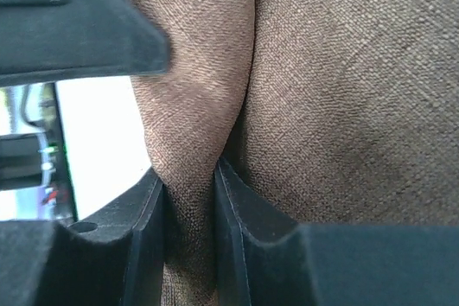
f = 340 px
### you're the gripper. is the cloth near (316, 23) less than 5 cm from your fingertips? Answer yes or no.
No.

